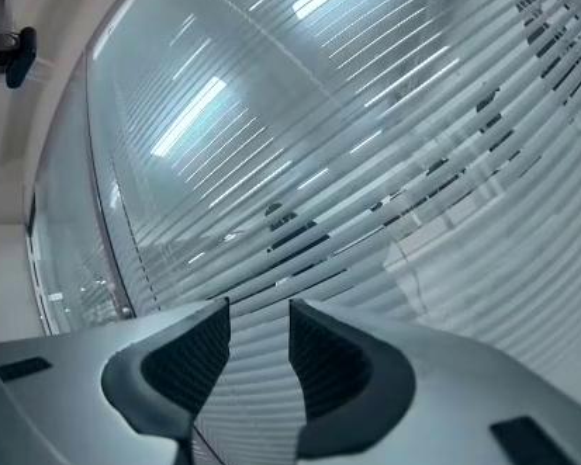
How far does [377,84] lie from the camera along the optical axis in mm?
199

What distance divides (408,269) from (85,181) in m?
0.74

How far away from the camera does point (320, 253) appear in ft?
0.79

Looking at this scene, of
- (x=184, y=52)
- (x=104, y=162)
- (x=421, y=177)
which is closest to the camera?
(x=421, y=177)

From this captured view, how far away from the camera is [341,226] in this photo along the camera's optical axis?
23.1 centimetres

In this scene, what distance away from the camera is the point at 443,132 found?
18.4 cm

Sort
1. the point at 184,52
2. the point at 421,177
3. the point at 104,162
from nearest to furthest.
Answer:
1. the point at 421,177
2. the point at 184,52
3. the point at 104,162

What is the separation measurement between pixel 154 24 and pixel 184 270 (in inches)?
23.16

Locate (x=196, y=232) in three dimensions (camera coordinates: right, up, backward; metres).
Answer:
(-0.142, -0.003, -0.304)

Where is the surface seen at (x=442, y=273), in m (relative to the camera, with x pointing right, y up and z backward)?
(0.155, -0.046, -0.203)

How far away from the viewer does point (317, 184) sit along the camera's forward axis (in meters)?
0.24

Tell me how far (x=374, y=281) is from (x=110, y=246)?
51.1cm

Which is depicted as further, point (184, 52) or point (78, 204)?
point (78, 204)

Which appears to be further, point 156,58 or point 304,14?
point 156,58

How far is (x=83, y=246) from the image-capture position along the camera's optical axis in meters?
0.45

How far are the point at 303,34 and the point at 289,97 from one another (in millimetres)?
100

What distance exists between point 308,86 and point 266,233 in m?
0.19

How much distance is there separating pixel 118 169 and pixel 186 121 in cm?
22.8

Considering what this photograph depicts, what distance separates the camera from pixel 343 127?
219 millimetres

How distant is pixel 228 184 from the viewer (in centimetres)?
27.7

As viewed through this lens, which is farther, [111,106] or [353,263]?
[111,106]

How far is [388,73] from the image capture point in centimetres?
19.2

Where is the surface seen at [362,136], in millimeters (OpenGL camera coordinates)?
(81, 100, -213)
